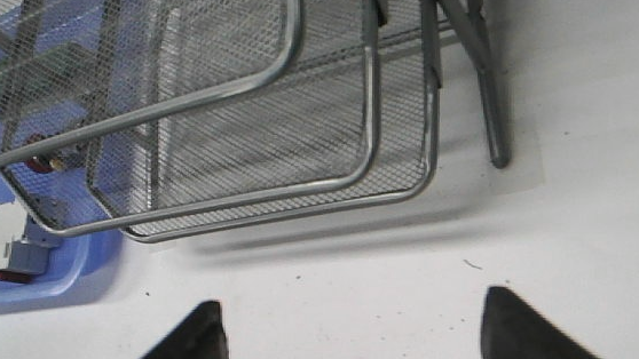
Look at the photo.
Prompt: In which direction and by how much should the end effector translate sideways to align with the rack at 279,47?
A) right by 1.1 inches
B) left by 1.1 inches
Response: B

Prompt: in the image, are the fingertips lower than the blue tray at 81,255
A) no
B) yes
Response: B

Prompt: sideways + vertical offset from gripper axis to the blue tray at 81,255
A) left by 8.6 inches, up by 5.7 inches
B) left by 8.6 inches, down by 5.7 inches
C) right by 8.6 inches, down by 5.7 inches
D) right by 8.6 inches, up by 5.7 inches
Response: B

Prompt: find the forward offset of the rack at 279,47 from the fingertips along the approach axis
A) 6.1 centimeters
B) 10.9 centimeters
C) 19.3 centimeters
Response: B

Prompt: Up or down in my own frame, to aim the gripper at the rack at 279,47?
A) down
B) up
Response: B

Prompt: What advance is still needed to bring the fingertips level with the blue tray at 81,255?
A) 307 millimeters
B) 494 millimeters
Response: A

